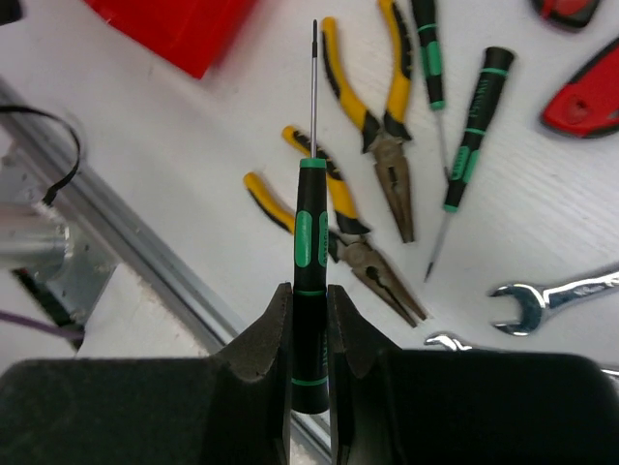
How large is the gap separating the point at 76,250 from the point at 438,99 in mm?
349

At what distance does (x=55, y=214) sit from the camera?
1.209ft

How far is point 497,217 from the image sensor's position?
9.18 inches

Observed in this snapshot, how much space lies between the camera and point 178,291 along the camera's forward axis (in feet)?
1.10

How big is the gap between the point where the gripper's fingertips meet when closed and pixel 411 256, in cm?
12.6

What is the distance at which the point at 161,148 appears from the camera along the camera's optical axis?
33.6 cm

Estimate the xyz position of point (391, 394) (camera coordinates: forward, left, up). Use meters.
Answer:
(0.037, -0.008, -0.016)

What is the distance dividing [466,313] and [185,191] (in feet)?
0.79

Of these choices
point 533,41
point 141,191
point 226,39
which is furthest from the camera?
point 141,191

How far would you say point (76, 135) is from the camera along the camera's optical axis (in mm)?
379

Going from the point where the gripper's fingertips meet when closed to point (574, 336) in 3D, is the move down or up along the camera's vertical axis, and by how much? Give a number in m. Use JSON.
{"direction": "down", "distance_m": 0.036}

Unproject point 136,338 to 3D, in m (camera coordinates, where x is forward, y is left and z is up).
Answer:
(0.347, 0.163, -0.095)

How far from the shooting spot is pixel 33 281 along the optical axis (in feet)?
1.33

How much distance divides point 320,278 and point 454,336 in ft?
0.48

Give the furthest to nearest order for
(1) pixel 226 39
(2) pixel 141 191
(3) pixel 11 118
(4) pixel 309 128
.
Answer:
(3) pixel 11 118 > (2) pixel 141 191 > (1) pixel 226 39 > (4) pixel 309 128

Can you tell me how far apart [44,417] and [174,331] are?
0.32 m

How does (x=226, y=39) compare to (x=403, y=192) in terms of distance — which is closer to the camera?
(x=403, y=192)

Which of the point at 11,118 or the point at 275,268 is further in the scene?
the point at 11,118

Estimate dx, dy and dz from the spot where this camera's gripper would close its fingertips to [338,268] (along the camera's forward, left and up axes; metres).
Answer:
(0.126, -0.019, -0.001)

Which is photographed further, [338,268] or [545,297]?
[338,268]

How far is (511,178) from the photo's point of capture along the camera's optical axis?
230mm

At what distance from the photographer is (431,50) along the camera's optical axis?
23.4 cm

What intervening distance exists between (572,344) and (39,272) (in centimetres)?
45.5

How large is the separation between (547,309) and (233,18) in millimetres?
284

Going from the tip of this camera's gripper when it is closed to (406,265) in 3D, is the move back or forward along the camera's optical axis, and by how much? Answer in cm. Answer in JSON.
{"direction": "forward", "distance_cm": 10.7}

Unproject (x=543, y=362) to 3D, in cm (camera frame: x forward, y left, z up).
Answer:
(3.4, -2.1, -1.2)

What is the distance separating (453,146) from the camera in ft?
0.79
